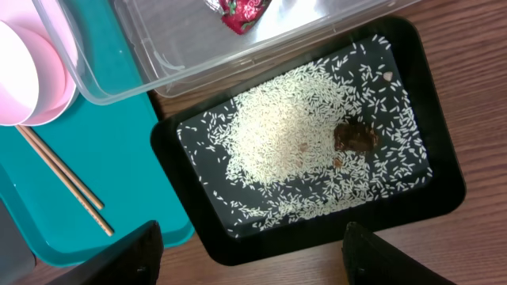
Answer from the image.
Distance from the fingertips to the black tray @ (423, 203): 24.4 centimetres.
